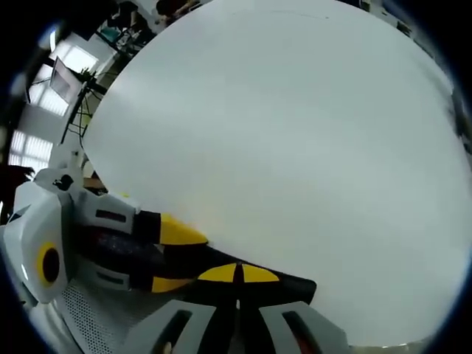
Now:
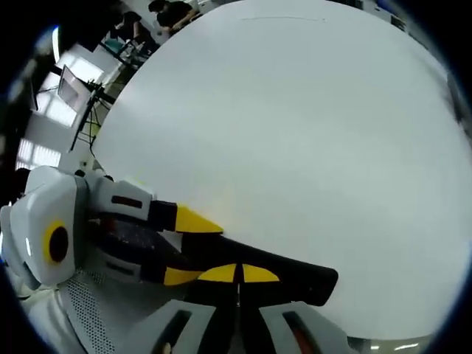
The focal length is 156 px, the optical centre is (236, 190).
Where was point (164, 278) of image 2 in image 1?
[152, 286]
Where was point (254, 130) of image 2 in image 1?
[244, 135]
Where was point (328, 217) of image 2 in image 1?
[314, 232]
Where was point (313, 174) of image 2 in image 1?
[302, 187]
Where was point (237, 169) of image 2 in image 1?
[224, 177]
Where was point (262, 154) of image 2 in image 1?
[250, 162]
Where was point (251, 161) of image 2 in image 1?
[238, 168]
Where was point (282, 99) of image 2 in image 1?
[276, 102]
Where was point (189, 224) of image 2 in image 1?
[173, 236]
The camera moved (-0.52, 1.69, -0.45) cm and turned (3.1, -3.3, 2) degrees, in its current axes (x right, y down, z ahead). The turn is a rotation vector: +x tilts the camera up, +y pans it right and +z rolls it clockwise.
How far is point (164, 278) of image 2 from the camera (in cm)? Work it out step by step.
Match in image 1: (152, 286)
Lens distortion: too large to triangulate
Depth: about 10.4 cm
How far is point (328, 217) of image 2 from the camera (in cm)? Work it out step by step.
Match in image 1: (314, 232)
Lens distortion: too large to triangulate
Depth: about 12.1 cm
